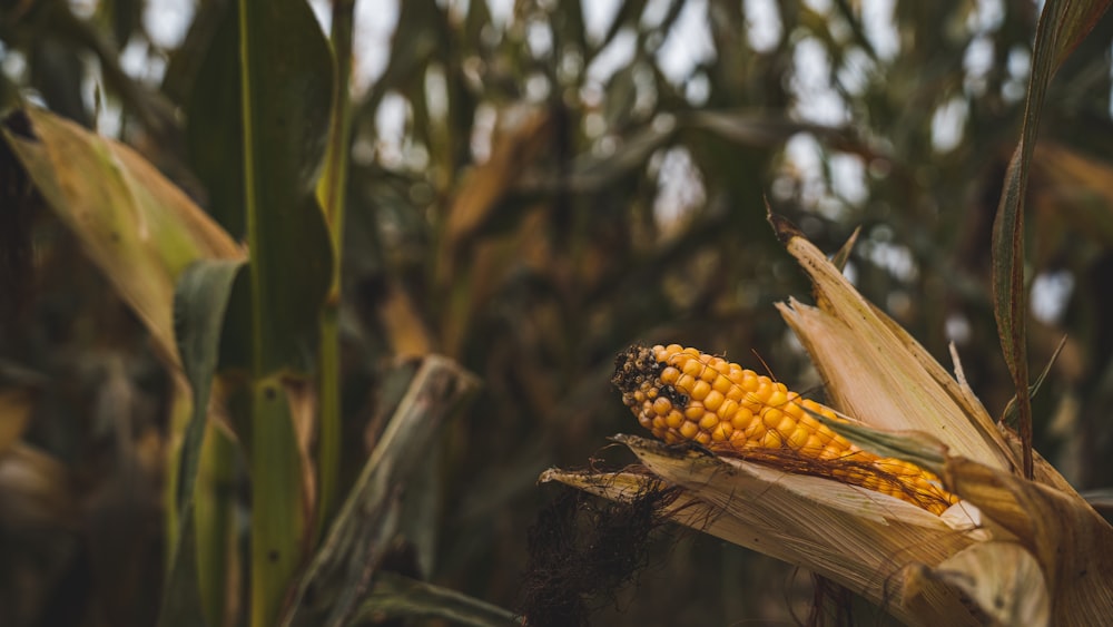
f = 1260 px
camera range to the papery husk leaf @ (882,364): 560 millimetres
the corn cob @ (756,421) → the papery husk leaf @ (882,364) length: 68 millimetres
